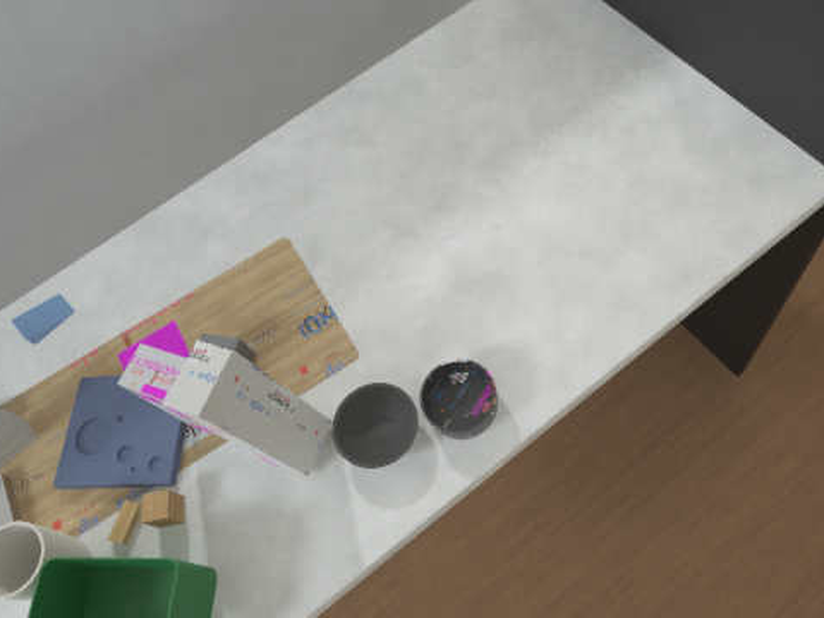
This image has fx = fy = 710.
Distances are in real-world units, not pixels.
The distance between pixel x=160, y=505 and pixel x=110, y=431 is 6 in.
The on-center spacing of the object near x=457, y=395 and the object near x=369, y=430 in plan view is 4 in.
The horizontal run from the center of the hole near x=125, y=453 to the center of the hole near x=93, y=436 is 2 in.
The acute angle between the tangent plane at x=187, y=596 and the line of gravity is 0°.
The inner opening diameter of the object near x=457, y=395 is 3 in.
